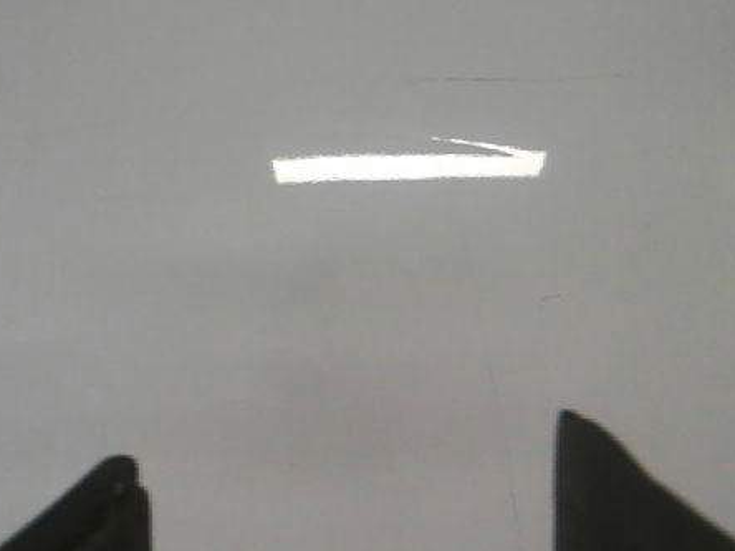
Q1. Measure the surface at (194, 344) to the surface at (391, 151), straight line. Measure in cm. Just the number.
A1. 12.7

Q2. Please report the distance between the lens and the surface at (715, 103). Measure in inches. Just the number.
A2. 14.4

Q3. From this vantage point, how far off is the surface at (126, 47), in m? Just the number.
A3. 0.366

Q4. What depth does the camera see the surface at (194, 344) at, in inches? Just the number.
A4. 14.7

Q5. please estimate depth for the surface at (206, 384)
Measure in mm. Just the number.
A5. 375

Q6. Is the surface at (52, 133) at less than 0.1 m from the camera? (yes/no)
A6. no

